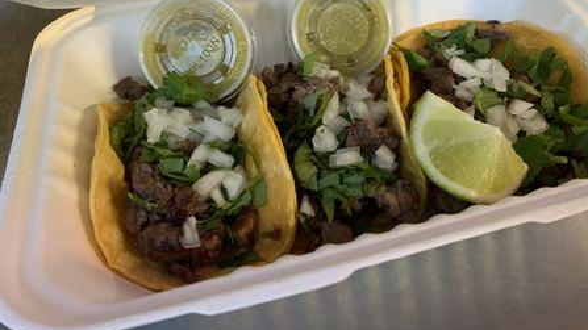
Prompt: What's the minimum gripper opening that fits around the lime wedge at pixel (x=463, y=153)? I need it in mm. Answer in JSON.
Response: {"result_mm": 29}

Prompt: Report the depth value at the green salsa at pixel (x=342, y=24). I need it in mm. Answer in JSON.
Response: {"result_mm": 379}

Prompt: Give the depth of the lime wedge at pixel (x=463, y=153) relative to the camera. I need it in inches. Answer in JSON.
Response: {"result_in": 12.8}

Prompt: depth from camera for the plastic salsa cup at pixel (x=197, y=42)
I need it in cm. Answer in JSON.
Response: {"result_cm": 36.2}

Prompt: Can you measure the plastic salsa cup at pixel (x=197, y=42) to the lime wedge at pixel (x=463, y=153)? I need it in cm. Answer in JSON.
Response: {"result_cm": 12.0}

